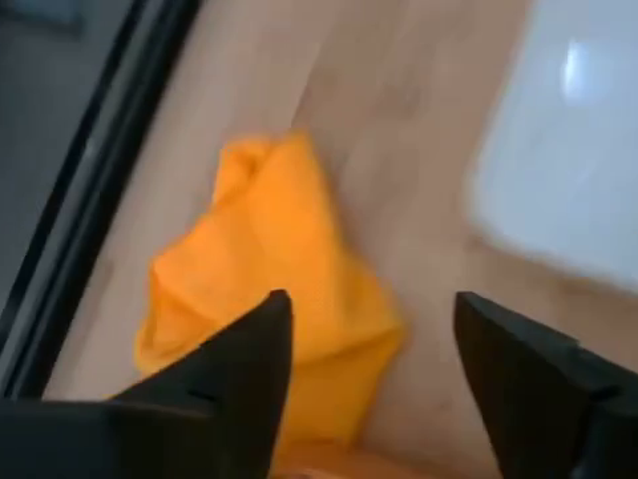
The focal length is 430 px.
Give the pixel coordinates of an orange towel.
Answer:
(269, 281)

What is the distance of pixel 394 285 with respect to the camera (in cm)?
25.3

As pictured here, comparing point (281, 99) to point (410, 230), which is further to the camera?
point (281, 99)

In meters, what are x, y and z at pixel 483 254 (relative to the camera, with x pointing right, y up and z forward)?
(0.093, -0.009, 0.240)

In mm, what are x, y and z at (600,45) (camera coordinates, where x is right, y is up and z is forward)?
(160, 110, 238)

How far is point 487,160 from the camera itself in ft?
0.81

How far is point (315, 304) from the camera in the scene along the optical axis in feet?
0.73

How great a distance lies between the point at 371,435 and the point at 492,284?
109 mm

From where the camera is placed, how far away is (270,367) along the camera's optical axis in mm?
78

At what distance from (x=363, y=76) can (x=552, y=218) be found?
149mm

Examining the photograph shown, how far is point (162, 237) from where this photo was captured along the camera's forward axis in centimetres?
31.5

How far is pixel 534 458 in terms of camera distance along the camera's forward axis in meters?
0.07

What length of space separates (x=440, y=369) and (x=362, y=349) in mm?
46

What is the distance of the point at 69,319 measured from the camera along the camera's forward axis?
0.33 meters

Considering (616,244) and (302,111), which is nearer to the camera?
(616,244)

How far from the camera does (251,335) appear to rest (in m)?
0.08

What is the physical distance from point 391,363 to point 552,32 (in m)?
0.21

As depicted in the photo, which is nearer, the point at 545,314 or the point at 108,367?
the point at 545,314
